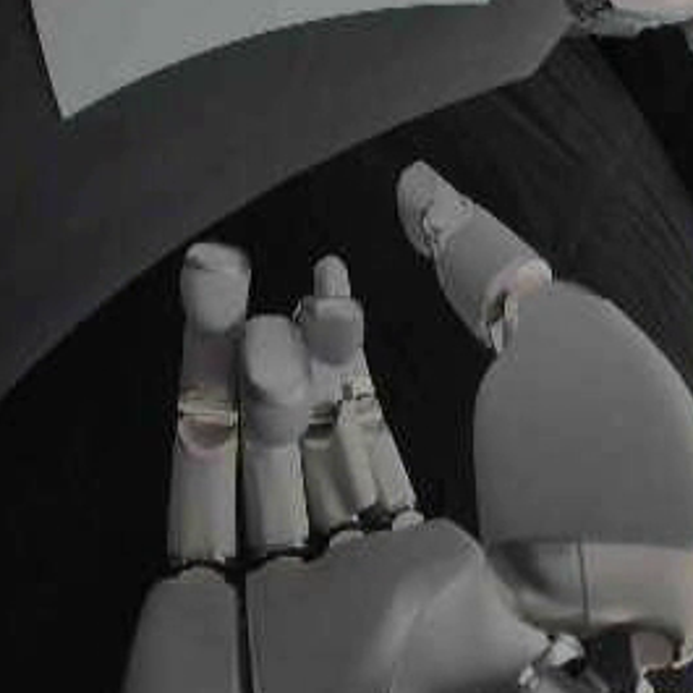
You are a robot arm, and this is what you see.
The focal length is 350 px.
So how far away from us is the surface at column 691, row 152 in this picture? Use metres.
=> Around 2.049m.
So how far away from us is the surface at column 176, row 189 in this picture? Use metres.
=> Around 0.244m.
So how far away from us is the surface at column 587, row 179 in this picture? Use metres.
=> Around 1.574m.
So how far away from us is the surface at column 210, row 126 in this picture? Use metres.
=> Around 0.221m.
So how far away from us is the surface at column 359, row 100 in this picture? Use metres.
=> Around 0.323m.
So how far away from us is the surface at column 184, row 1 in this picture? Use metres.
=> Around 0.134m.
